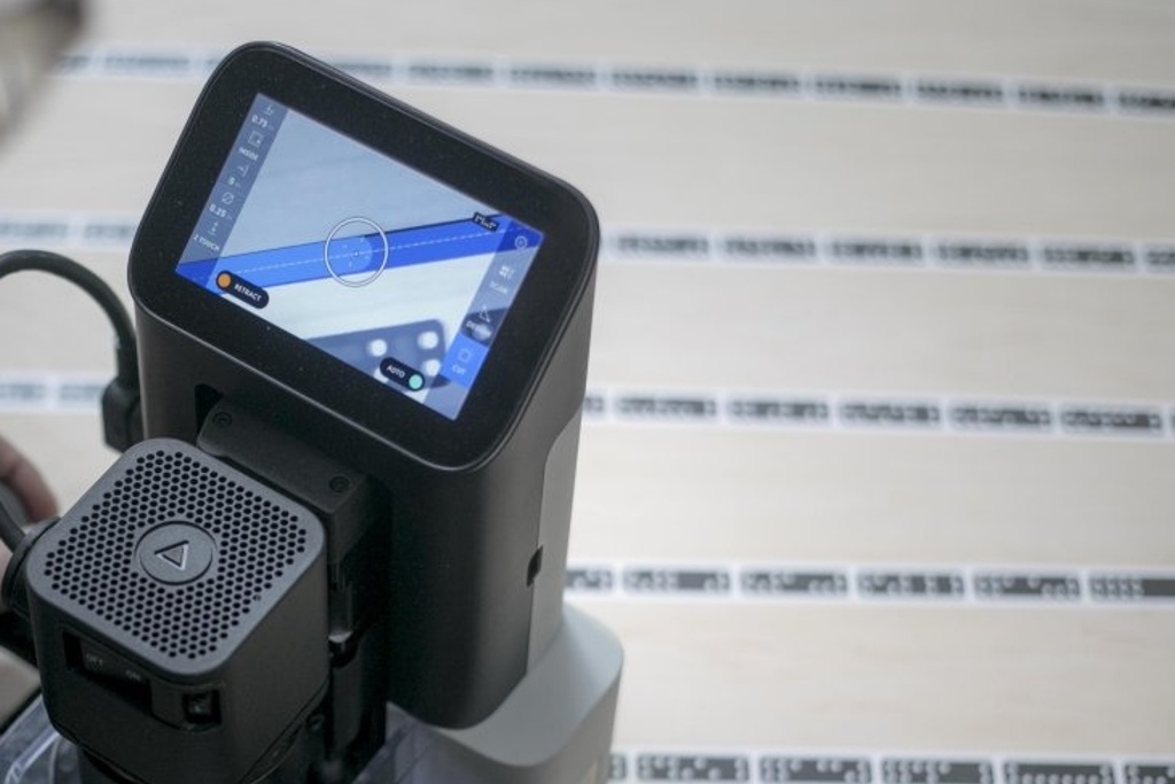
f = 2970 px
Depth of the screen bezel seen at (x=419, y=156) from the viewer? A rough figure will do. Reply in plain English.

The screen bezel seen at (x=419, y=156) lies at roughly 99 centimeters from the camera.

Find the true width of the screen bezel seen at (x=419, y=156). A rough figure will do. Reply in plain English.

The span of the screen bezel seen at (x=419, y=156) from edge to edge is 14 centimeters.

Could you tell me how long the router touchscreen display seen at (x=360, y=255) is in the real world? A rough figure will do. Reply in plain English.

Lengthwise, the router touchscreen display seen at (x=360, y=255) comes in at around 11 centimeters.

What's the depth of the router touchscreen display seen at (x=360, y=255) in this frame? A rough figure will do. Reply in plain English.

The estimated depth of the router touchscreen display seen at (x=360, y=255) from the camera is 100 centimeters.

